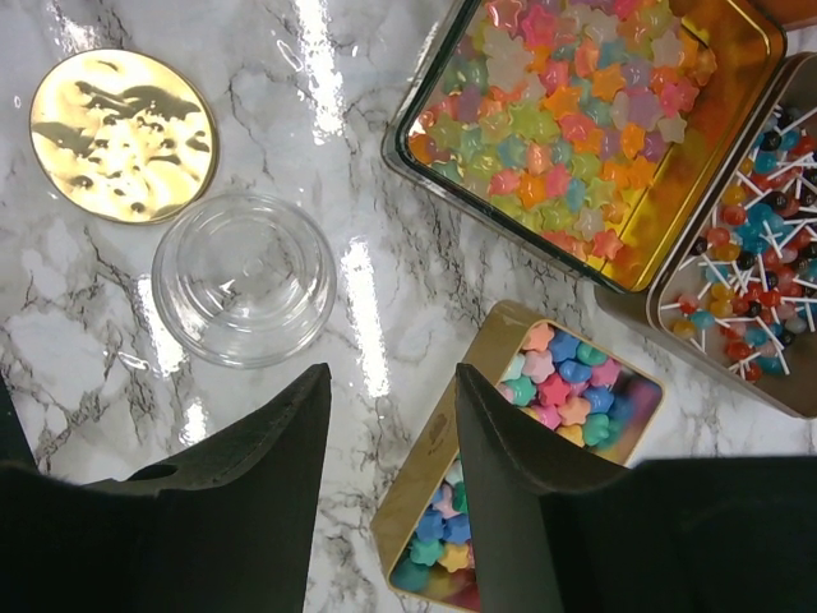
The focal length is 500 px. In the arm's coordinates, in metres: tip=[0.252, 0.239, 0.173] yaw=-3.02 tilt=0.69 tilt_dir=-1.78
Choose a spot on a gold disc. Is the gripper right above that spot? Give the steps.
Gold disc: at (123, 133)
Going straight down, the gripper lands at: (331, 286)
Gap right in the picture ≈ -0.101 m
Gap up in the picture ≈ 0.084 m
Picture right, in the arm's axes = (cos(yaw), sin(yaw)) = (cos(-3.02), sin(-3.02)) = (-0.993, -0.121)
Picture up, in the arm's axes = (-sin(yaw), cos(yaw)) = (0.121, -0.993)
Move = gap right × picture right + gap up × picture up = -0.101 × (-0.993, -0.121) + 0.084 × (0.121, -0.993) = (0.110, -0.071) m
New position = tip + move = (0.252, 0.239) + (0.110, -0.071) = (0.362, 0.168) m
Distance to move = √(0.110² + (-0.071)²) = 0.131 m
Lined up (within 0.02 m)? 0.131 ≥ 0.02, so no
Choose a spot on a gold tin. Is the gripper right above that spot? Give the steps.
Gold tin: at (793, 392)
Going straight down, the gripper lands at: (331, 286)
Gap right in the picture ≈ 0.330 m
Gap up in the picture ≈ -0.092 m
Picture right, in the arm's axes = (cos(yaw), sin(yaw)) = (cos(-3.02), sin(-3.02)) = (-0.993, -0.121)
Picture up, in the arm's axes = (-sin(yaw), cos(yaw)) = (0.121, -0.993)
Move = gap right × picture right + gap up × picture up = 0.330 × (-0.993, -0.121) + (-0.092) × (0.121, -0.993) = (-0.339, 0.051) m
New position = tip + move = (0.252, 0.239) + (-0.339, 0.051) = (-0.087, 0.290) m
Distance to move = √((-0.339)² + 0.051²) = 0.343 m
Lined up (within 0.02 m)? 0.343 ≥ 0.02, so no
